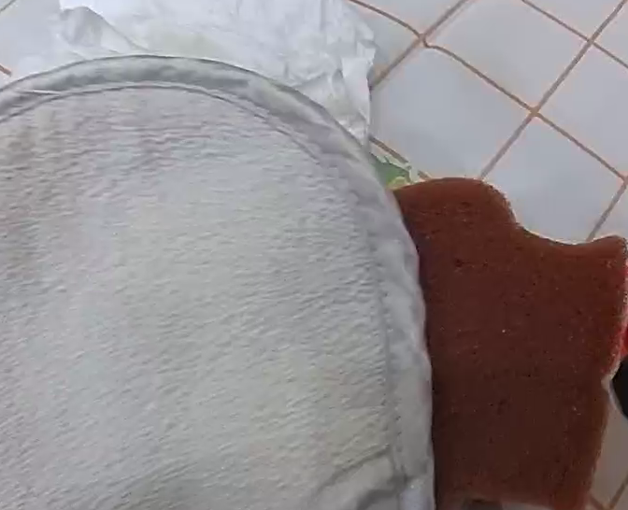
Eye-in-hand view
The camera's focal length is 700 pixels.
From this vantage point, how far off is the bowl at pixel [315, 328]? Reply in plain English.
I don't see the bowl anywhere in the frame.

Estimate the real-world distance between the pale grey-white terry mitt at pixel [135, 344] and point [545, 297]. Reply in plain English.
Measured in 3D, the distance from the pale grey-white terry mitt at pixel [135, 344] to point [545, 297] is 8.2 cm.

